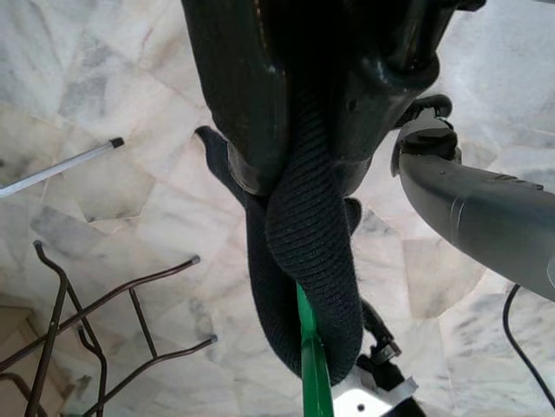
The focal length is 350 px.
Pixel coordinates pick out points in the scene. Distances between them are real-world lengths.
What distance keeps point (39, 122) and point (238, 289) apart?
77.7 centimetres

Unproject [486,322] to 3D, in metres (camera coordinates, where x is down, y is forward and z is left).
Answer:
(0.354, 1.112, -0.677)

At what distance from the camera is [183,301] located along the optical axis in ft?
4.067

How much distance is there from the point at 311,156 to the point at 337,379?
0.255ft

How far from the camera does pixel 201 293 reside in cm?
120.7

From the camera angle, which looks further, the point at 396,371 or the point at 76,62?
the point at 76,62

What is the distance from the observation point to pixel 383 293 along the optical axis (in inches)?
43.27

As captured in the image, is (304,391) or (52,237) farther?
(52,237)

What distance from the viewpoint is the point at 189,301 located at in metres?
1.238

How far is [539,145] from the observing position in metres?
0.825

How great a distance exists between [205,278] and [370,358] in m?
0.911

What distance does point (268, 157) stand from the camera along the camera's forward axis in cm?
6.5

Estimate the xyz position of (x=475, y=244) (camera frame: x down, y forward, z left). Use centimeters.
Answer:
(2.6, 29.4, -16.9)

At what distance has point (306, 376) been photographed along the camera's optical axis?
0.092 m

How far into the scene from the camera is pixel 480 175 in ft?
1.069

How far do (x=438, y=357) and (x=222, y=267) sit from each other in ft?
2.714

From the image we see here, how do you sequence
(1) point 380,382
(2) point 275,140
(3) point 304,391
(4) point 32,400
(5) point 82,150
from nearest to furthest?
(2) point 275,140
(3) point 304,391
(1) point 380,382
(4) point 32,400
(5) point 82,150

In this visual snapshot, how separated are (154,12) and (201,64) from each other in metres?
0.890

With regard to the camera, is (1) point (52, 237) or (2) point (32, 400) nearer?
(2) point (32, 400)

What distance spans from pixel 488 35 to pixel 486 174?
58.3 centimetres

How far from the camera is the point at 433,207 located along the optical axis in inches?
13.61

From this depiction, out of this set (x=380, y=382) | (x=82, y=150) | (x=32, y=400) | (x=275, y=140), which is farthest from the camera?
(x=82, y=150)

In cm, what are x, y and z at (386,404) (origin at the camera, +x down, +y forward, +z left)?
(15.4, 27.7, -8.7)
